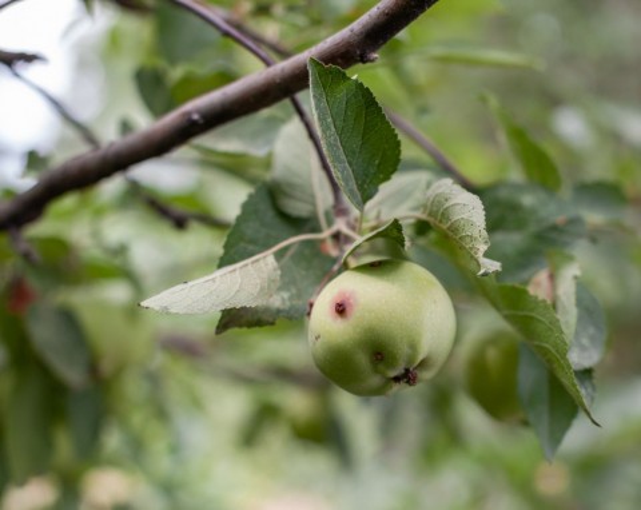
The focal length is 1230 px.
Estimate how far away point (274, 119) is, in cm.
56.4
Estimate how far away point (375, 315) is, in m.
0.428
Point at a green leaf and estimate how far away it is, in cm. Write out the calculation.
Pixel: (353, 132)
Edges: (317, 60), (375, 192)
Span in the image = √((375 − 317)² + (192 − 60)²) = 144 px
Real span ≈ 5.2 cm
Depth = focal length × real span / span in the image = 1230 × 5.2 / 144 = 44.4 cm
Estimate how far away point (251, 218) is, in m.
0.492
